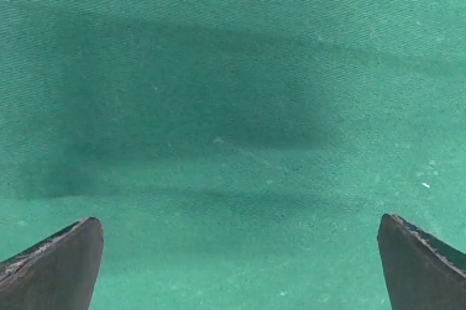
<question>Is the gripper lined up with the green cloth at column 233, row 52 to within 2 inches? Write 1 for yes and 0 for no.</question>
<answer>1</answer>
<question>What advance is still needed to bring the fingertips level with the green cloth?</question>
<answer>1.5 inches</answer>
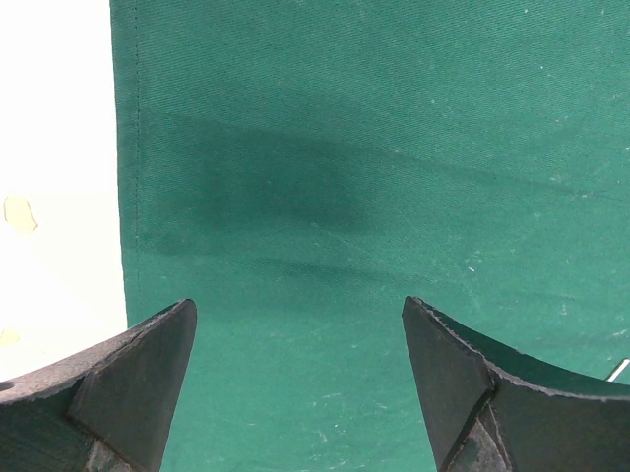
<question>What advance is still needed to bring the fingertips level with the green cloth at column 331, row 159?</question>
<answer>1.8 inches</answer>
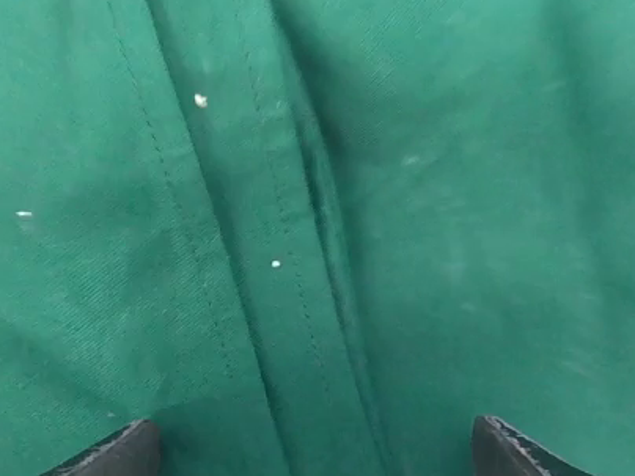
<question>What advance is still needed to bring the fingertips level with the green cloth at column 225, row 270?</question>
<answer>1.0 inches</answer>
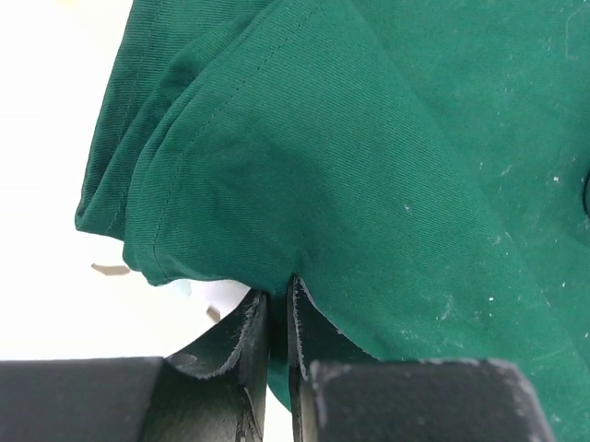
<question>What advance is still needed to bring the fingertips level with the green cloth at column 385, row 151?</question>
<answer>0.9 inches</answer>
